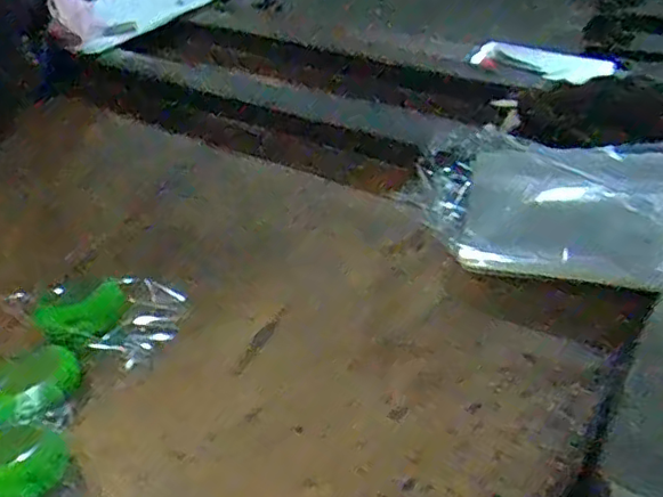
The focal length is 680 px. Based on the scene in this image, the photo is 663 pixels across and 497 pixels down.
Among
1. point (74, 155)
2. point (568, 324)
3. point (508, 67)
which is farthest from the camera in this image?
point (508, 67)

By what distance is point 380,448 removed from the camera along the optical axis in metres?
0.552

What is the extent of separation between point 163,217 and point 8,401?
29.9 centimetres

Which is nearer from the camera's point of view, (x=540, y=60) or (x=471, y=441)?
(x=471, y=441)

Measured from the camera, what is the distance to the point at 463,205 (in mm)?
718

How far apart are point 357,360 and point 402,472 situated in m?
0.123

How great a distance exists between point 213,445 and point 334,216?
0.317 m

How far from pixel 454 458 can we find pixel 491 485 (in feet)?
0.110

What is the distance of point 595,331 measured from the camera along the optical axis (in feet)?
2.070

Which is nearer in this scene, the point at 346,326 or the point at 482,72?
the point at 346,326

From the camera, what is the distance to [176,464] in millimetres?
548

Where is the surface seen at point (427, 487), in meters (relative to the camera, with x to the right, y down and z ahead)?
(0.074, 0.183, 0.523)

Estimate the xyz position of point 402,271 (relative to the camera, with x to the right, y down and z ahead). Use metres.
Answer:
(0.073, 0.024, 0.707)

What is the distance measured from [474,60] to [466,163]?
0.363 metres

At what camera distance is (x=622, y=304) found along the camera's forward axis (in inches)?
25.00

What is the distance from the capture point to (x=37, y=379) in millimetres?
610

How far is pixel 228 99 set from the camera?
95.1 centimetres

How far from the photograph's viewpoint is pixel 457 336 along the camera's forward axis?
0.629 meters

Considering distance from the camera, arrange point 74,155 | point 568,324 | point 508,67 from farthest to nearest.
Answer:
point 508,67, point 74,155, point 568,324

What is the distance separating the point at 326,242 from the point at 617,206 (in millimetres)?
299

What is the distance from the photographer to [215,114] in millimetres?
982

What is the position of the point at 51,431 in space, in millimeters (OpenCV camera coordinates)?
(-232, 152, 564)

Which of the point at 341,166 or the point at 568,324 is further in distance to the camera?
the point at 341,166
